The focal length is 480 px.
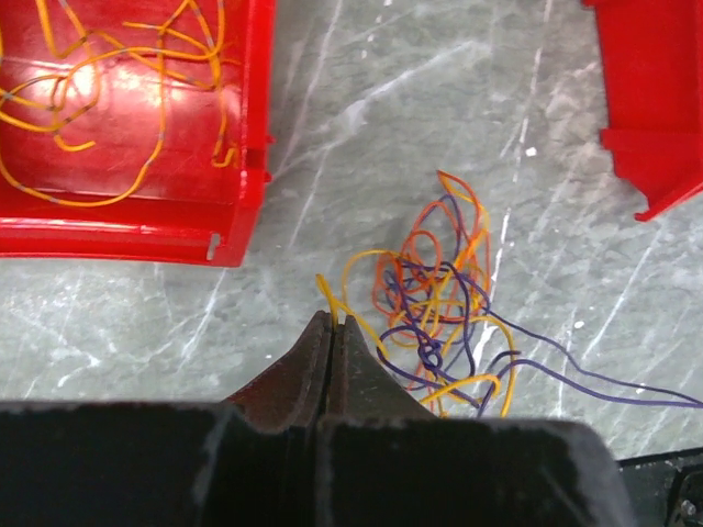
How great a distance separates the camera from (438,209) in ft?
0.96

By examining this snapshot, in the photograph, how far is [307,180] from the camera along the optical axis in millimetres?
263

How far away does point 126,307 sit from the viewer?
0.830ft

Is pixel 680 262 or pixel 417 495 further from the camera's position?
pixel 680 262

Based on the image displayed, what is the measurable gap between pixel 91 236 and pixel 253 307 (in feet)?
0.32

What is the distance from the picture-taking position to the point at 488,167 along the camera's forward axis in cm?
29.6

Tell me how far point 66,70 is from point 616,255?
362mm

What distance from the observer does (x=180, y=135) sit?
23.4 centimetres

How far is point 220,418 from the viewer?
0.04m

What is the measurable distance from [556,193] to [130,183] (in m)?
0.26

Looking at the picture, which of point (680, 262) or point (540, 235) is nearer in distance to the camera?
point (540, 235)

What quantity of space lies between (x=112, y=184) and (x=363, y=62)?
143 mm

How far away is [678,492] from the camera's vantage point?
449mm

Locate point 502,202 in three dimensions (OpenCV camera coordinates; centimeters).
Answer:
(9.8, -4.0, 30.6)

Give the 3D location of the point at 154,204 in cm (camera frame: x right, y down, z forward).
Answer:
(-9.5, -2.8, 22.9)

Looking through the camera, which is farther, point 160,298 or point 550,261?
point 550,261

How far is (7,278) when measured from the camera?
0.761 feet
